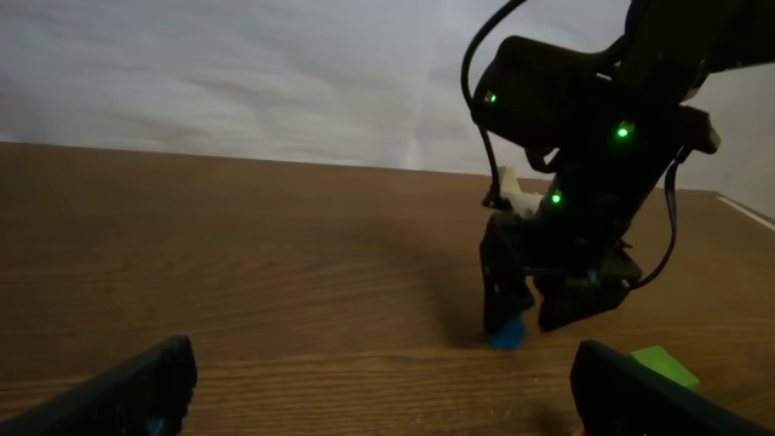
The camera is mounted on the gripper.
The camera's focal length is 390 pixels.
**Would the hand remain short of the green cube following a 100 mm forward move along its axis? True or false?**
true

**Left or right of the gripper: the green cube?**
right

